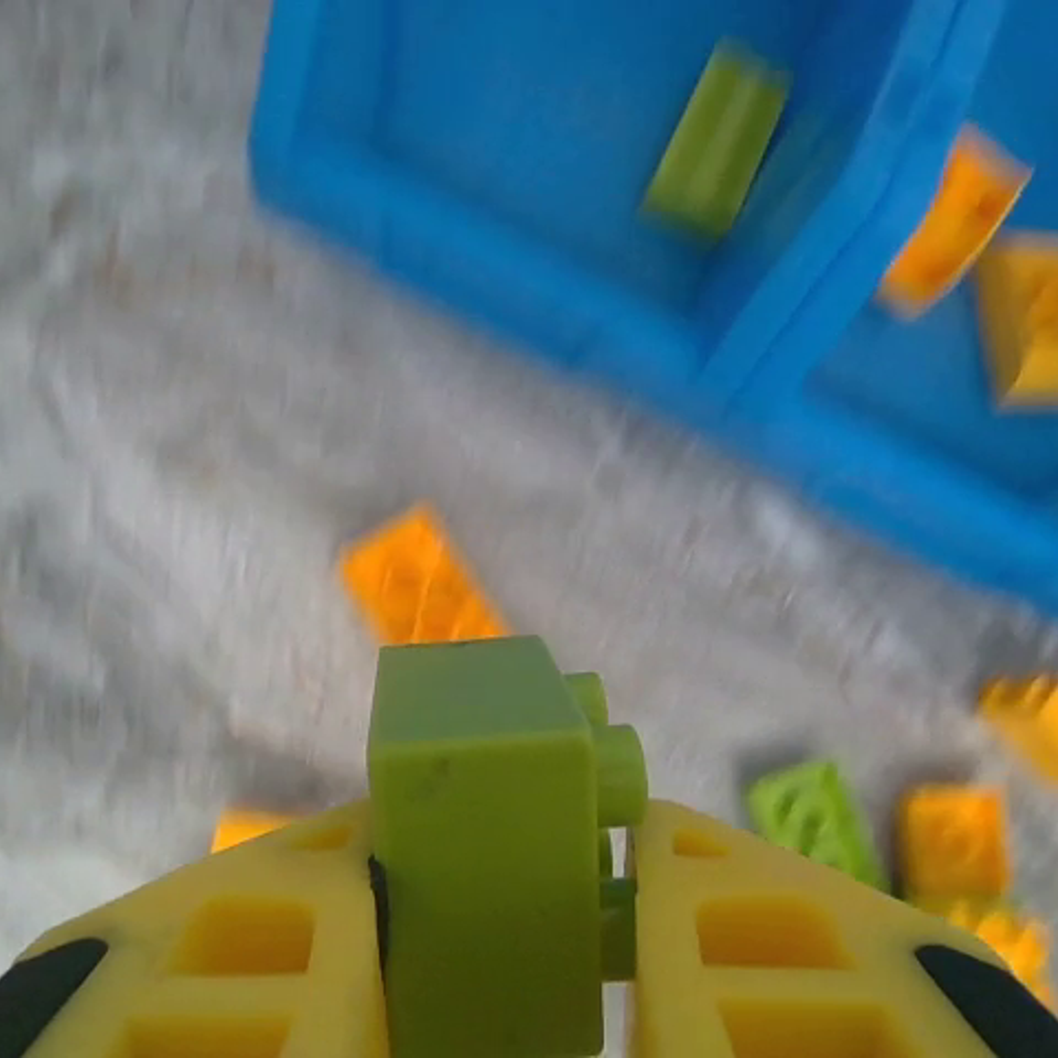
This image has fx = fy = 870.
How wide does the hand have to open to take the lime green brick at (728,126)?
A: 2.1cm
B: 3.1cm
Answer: B
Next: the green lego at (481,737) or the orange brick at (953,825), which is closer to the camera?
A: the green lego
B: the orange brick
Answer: A
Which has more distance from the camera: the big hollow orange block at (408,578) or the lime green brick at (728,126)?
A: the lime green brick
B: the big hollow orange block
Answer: A
